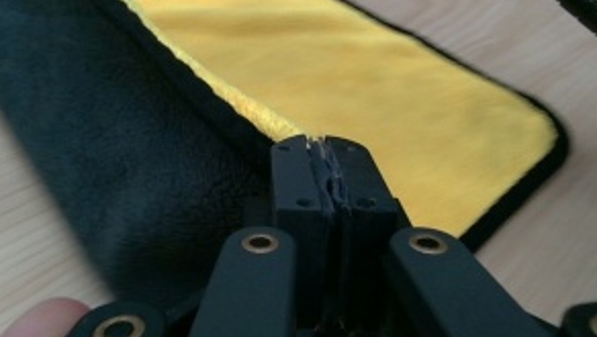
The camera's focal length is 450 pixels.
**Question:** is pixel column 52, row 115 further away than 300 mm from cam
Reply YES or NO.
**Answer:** NO

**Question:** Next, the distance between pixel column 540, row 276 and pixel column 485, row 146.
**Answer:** 83 mm

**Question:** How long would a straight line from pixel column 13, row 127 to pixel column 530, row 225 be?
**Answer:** 275 mm

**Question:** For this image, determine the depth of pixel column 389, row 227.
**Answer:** 82 mm

